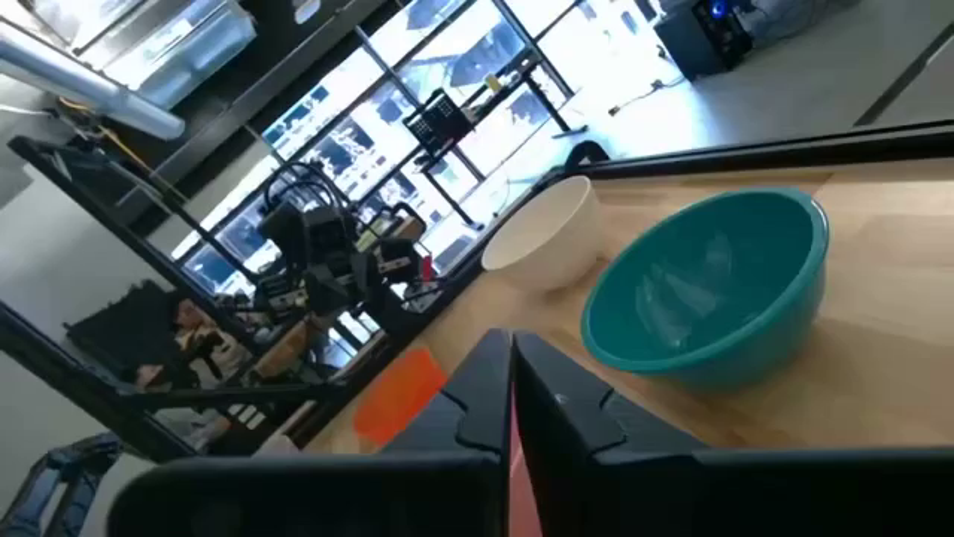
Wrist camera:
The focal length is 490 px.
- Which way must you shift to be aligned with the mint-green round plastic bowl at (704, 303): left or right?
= right
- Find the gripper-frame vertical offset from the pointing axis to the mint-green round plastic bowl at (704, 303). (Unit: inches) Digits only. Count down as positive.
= 3.5
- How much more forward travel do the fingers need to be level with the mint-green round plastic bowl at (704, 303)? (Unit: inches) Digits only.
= 8.5
